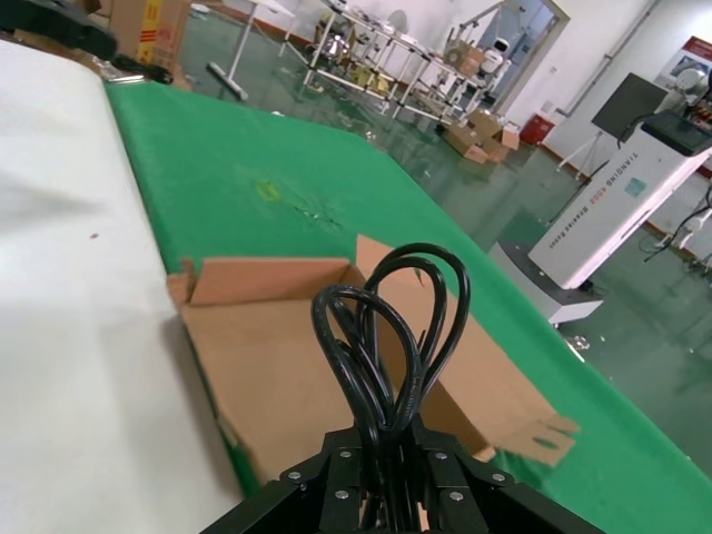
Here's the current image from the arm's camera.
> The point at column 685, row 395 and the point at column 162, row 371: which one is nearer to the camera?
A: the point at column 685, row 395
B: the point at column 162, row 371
B
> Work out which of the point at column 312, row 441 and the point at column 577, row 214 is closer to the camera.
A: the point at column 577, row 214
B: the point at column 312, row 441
B
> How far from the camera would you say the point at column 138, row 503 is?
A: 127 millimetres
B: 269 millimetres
B
